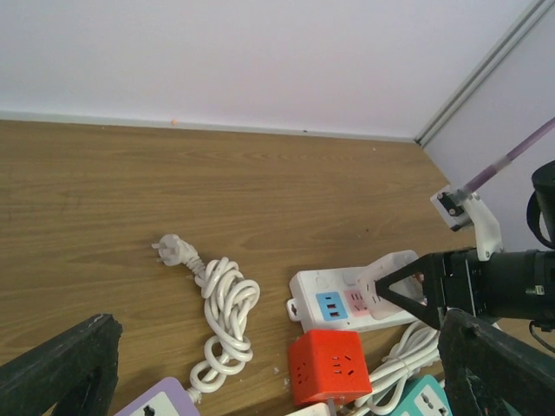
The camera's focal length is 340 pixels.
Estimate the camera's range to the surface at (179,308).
35.9 cm

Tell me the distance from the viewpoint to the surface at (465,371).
8.2 cm

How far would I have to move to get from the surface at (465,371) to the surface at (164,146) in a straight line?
48.6 cm

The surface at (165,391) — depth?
27.9 cm

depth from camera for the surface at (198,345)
34.2 cm

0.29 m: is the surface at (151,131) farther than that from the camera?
Yes

